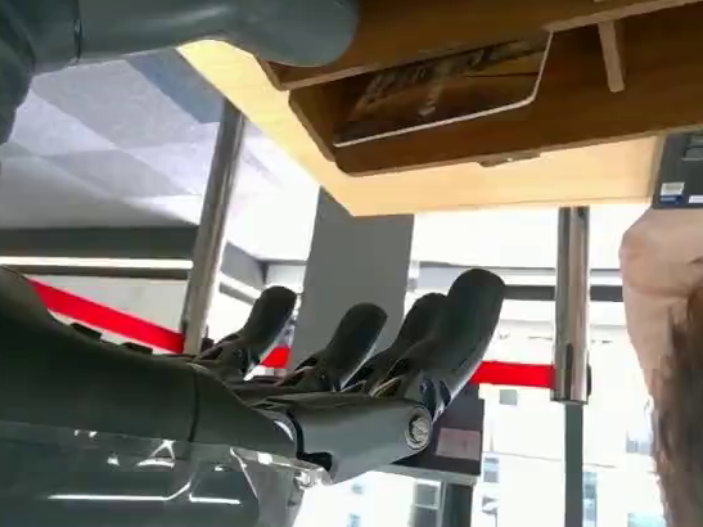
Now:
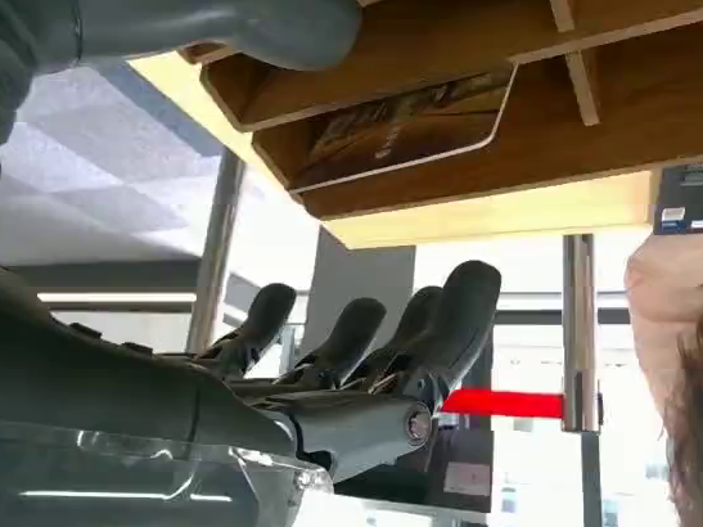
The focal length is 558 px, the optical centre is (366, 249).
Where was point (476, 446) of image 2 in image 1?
[467, 413]
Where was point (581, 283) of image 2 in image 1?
[575, 256]
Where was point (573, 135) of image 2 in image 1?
[600, 100]
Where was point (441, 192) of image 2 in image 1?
[470, 152]
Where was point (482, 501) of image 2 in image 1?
[471, 465]
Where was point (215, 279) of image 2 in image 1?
[212, 248]
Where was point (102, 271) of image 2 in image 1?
[96, 236]
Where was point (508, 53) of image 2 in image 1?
[543, 21]
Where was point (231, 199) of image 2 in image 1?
[229, 166]
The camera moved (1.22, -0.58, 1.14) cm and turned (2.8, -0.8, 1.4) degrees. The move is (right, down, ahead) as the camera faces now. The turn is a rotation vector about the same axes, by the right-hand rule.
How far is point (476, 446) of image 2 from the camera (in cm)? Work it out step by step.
In image 1: (467, 413)
Lens distortion: small
Corrected for the turn = (467, 413) rotated by (-2.8, 0.8, -1.4) degrees = (481, 441)
Disparity in x = 481 − 476 = 5 px, too small to triangulate
Depth ≈ 101.6 cm
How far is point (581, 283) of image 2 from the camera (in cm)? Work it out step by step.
In image 1: (575, 256)
Lens distortion: small
Corrected for the turn = (575, 256) rotated by (-2.8, 0.8, -1.4) degrees = (585, 278)
Disparity in y = 278 − 283 = -5 px, too small to triangulate
Depth ≈ 102.2 cm
